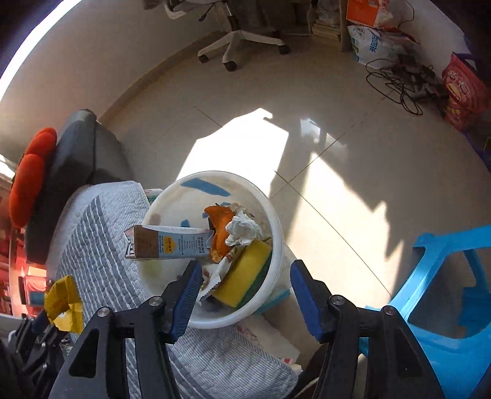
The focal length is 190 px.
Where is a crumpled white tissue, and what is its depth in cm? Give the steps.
Pixel: (244, 230)
Edge pixels: (230, 246), (253, 220)
Span in the image = √((253 - 230)² + (246 - 220)²) = 35 px
True span ≈ 4.2 cm
Distance from the camera = focal length × true span / span in the image = 190 × 4.2 / 35 = 22.8 cm
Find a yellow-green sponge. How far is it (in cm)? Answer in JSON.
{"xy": [245, 276], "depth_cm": 21.4}
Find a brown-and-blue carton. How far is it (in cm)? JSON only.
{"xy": [166, 244], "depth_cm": 20.5}
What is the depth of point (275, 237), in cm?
19.1
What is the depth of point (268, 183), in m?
0.552
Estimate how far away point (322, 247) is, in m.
0.460
